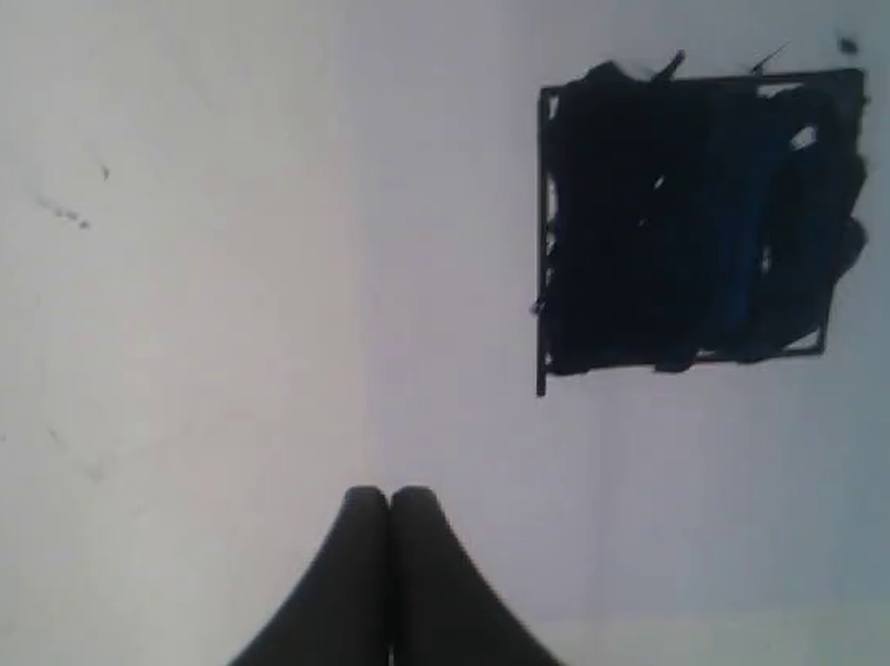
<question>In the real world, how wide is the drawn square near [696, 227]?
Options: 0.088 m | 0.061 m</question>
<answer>0.088 m</answer>
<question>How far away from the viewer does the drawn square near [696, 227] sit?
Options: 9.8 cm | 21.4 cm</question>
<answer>21.4 cm</answer>
